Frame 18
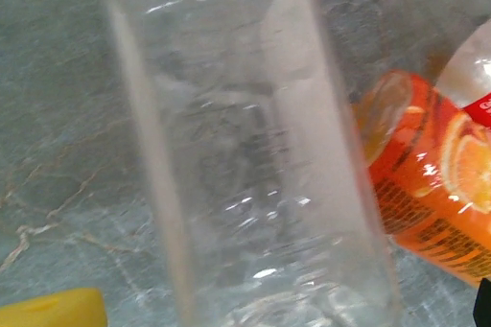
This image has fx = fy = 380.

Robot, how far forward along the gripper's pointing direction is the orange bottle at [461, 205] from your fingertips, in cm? Approximately 4.1 centimetres.
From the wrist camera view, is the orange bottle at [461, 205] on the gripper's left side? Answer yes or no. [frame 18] no
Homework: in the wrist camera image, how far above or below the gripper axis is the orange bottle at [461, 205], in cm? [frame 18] Estimate: 0.1 centimetres up.
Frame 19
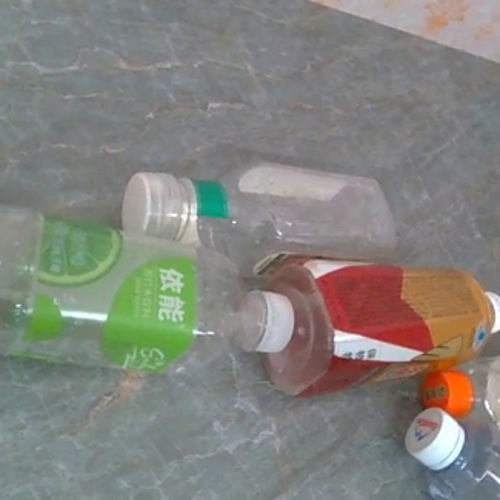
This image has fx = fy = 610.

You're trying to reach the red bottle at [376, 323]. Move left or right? Right, that's it.
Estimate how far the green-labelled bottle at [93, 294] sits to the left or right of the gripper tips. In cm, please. For the green-labelled bottle at [93, 294]: 7.7 centimetres left.
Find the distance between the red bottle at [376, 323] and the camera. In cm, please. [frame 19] Depth: 32.2 centimetres.
